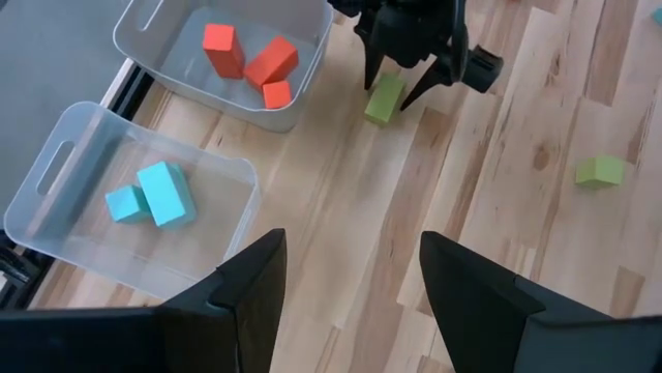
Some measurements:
Prompt: Suppose a light puff of air blows the small red-orange cube located at 276,93 slightly toward the camera's left. Do the small red-orange cube located at 276,93 and the lime green bar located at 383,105 end up closer together or further apart?
Response: further apart

Prompt: To drag the small red-orange cube located at 276,93 away from the lime green bar, should I pull it leftward in the picture?
Response: yes

